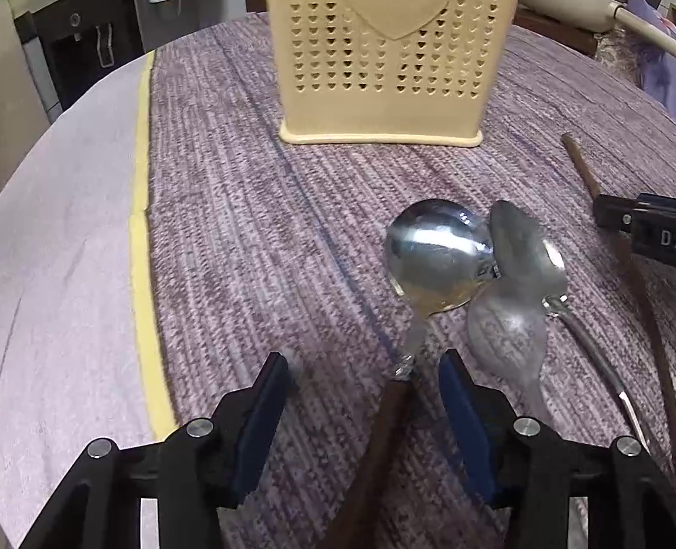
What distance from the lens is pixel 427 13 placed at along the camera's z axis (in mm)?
143

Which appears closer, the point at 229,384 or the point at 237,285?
the point at 229,384

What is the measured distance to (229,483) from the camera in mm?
65

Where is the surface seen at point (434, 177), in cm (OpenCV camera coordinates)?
(5.4, -5.4, 19.3)

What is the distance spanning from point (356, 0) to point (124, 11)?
66.0 cm

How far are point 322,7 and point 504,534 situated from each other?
0.777 feet

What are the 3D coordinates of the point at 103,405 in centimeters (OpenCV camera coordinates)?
(-9.7, 5.4, 11.8)

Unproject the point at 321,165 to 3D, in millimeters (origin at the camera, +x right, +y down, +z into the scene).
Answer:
(-10, -62, 200)

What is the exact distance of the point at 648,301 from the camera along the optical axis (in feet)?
0.45

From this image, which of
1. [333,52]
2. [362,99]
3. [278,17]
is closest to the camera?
[278,17]

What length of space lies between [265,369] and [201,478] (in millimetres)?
48

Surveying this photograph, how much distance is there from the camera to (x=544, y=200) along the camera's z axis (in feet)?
0.60

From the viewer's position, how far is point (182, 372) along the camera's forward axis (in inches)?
5.06

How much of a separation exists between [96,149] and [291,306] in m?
0.23

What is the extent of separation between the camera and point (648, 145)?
9.27 inches

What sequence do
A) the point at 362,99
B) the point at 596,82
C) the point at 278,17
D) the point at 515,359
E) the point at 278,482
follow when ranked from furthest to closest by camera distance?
the point at 596,82 > the point at 362,99 > the point at 278,17 > the point at 515,359 > the point at 278,482

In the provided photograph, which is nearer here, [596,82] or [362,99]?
[362,99]

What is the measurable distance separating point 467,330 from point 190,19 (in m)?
0.93

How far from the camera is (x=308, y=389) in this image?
0.12 m

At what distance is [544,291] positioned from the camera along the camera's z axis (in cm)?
13.7

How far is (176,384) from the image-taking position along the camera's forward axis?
0.413 ft

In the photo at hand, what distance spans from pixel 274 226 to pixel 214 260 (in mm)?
33
